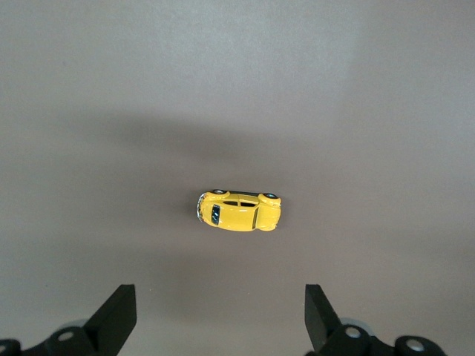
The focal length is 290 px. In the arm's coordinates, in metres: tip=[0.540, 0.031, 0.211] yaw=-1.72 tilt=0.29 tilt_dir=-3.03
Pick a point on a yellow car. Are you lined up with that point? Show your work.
Yellow car: at (225, 209)
Where the gripper would land: (218, 168)
Offset right in the picture ~ 0.006 m
Offset up in the picture ~ -0.043 m
Picture right, in the arm's axes = (cos(yaw), sin(yaw)) = (cos(-1.72), sin(-1.72)) = (-0.149, -0.989)
Picture up, in the arm's axes = (-sin(yaw), cos(yaw)) = (0.989, -0.149)
Move = offset right * picture right + offset up * picture up = 0.006 * (-0.149, -0.989) + (-0.043) * (0.989, -0.149) = (-0.043, 0.000) m
Goal = tip + move = (0.540, 0.031) + (-0.043, 0.000) = (0.497, 0.031) m
Length of the move = sqrt((-0.043)**2 + 0.000**2) = 0.043 m
Lined up (within 0.02 m)? 0.043 >= 0.02, so no
